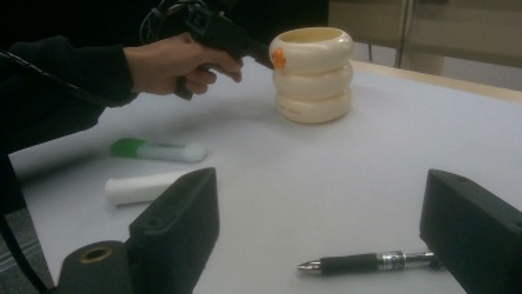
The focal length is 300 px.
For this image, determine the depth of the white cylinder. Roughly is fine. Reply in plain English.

The white cylinder sits about 28 cm away.

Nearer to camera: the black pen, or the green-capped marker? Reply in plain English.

The nearer one is the black pen.

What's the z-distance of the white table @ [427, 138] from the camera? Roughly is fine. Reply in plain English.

The white table sits about 34 cm away.

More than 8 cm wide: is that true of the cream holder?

Yes

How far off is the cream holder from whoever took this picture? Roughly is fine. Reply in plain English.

Roughly 35 cm.

